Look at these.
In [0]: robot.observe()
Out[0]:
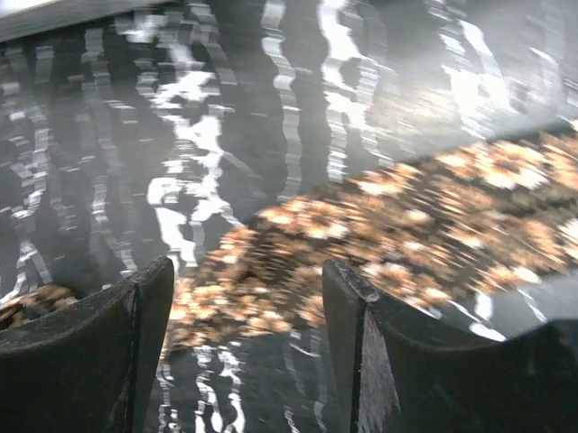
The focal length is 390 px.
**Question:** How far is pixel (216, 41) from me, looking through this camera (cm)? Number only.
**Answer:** 24.4

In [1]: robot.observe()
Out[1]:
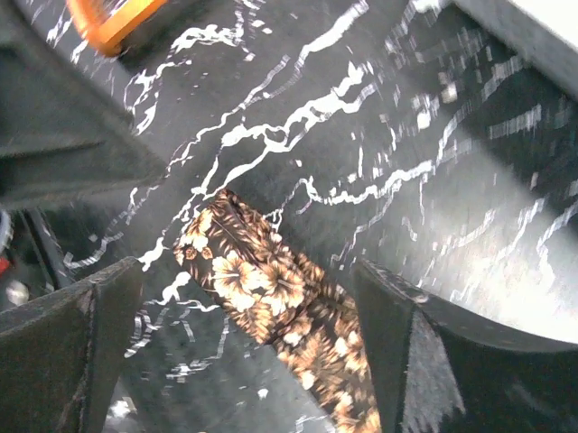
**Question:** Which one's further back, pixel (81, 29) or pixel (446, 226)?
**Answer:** pixel (81, 29)

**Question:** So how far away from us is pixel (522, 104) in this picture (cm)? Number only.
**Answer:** 22.6

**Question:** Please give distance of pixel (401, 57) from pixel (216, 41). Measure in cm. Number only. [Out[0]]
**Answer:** 11.3

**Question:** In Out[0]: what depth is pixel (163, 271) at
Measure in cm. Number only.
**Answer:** 13.7

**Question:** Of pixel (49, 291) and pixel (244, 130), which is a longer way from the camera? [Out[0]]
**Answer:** pixel (49, 291)

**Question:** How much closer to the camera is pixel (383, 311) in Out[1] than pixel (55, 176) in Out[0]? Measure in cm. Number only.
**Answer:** 18.2

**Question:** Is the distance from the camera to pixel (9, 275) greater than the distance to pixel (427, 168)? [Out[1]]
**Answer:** yes

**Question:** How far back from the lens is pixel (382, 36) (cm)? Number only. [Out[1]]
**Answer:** 26.3

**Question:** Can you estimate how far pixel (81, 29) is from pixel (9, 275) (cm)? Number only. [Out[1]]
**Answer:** 22.9

